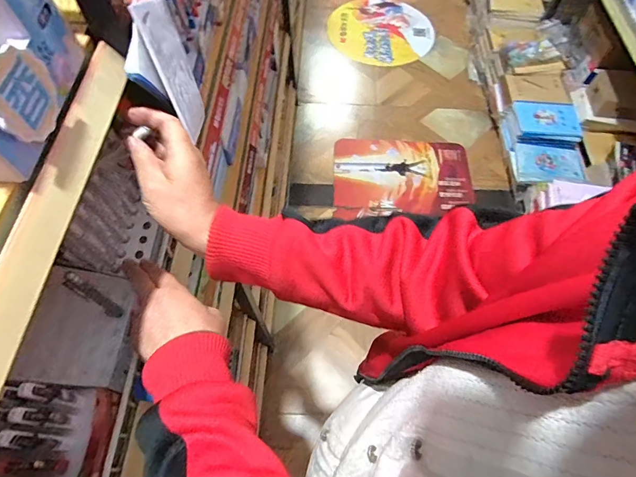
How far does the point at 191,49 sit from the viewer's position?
25.16 inches

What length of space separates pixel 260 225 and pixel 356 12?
2.242m

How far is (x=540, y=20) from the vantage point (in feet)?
5.687

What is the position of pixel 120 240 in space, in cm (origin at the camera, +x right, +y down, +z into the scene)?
(-23.2, 0.2, 49.0)

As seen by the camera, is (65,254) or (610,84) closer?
(65,254)

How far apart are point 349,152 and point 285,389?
39.43 inches

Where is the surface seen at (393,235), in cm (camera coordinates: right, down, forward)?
(6.9, -0.3, 35.3)

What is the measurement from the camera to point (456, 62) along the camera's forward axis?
1950 mm

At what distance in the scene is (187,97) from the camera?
0.414 meters

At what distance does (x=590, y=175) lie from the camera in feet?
4.598

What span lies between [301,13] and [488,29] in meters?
0.914

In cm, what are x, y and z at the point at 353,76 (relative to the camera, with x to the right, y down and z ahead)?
(18.3, -80.9, 196.4)

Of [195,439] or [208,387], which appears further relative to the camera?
[208,387]

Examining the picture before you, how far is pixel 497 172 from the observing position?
1.603 m

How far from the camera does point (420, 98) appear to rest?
1842mm

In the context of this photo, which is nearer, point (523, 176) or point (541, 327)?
point (541, 327)

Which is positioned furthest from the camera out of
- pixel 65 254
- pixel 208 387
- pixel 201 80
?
pixel 201 80

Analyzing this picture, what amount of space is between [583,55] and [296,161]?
130.0cm

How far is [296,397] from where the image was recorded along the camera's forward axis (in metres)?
1.284

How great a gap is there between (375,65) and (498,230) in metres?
1.907

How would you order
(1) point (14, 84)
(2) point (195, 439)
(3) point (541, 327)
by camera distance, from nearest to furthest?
(3) point (541, 327)
(1) point (14, 84)
(2) point (195, 439)

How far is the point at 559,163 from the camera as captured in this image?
4.721 ft

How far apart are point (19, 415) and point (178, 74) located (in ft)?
1.041
